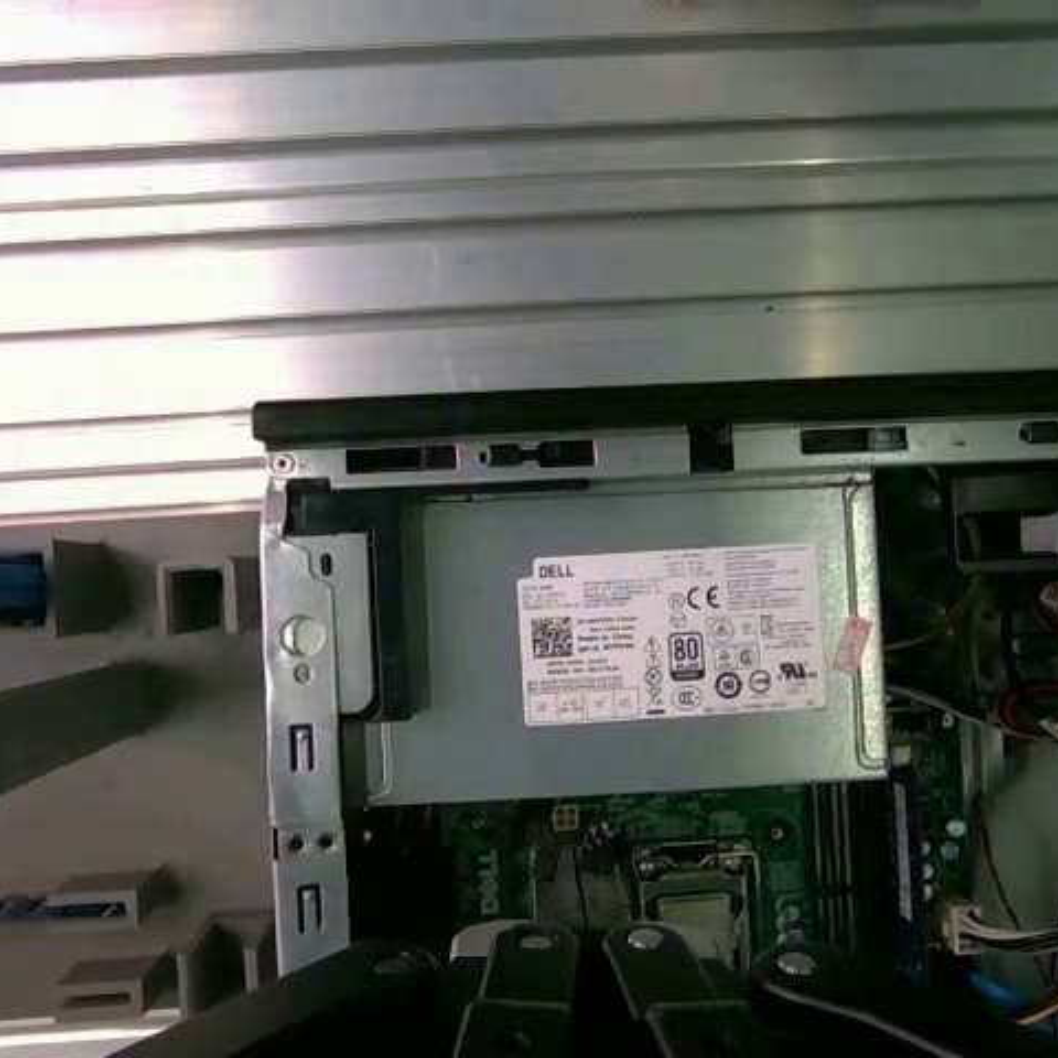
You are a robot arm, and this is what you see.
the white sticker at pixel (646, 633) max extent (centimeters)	7.6
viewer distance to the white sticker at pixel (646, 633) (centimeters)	22.2
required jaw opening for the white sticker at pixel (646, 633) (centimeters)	4.3
